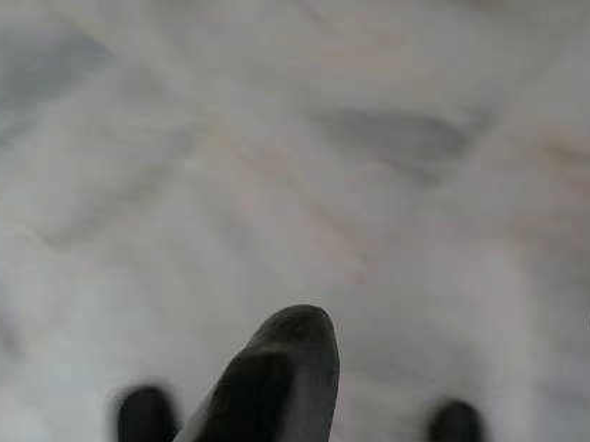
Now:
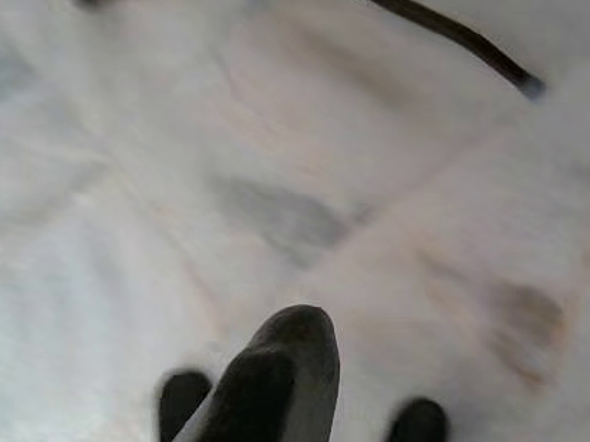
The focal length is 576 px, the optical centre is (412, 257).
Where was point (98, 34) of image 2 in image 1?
[162, 2]
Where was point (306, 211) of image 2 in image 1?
[422, 126]
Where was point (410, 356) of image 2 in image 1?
[561, 246]
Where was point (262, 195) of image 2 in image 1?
[374, 120]
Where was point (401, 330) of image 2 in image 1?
[547, 222]
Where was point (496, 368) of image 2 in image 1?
out of view
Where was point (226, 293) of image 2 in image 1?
[361, 221]
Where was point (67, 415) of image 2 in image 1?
hidden
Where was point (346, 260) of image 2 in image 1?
[475, 166]
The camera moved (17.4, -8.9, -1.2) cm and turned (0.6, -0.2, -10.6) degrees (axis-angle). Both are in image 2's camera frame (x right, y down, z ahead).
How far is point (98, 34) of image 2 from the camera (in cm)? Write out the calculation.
Match in image 1: (162, 2)
Lens distortion: small
Corrected for the turn = (162, 2) rotated by (-0.6, 0.2, 10.6) degrees = (216, -32)
Disparity in x = 216 − 98 = 118 px
Pixels from centre = 216 − 412 = -196 px
Depth = (focal length × move right − pixels from centre × move ahead) ÷ disparity = (576 × 17.4 − (-196) × (-1.2)) ÷ 118 = (10022.4 − 235.2) ÷ 118 = 9787.2 ÷ 118 = 82.9 cm
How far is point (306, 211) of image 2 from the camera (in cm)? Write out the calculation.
Match in image 1: (422, 126)
Lens distortion: small
Corrected for the turn = (422, 126) rotated by (-0.6, 0.2, 10.6) degrees = (447, 137)
Disparity in x = 447 − 306 = 141 px
Pixels from centre = 447 − 412 = 35 px
Depth = (focal length × move right − pixels from centre × move ahead) ÷ disparity = (576 × 17.4 − 35 × (-1.2)) ÷ 141 = (10022.4 − (-42)) ÷ 141 = 10064.4 ÷ 141 = 71.4 cm
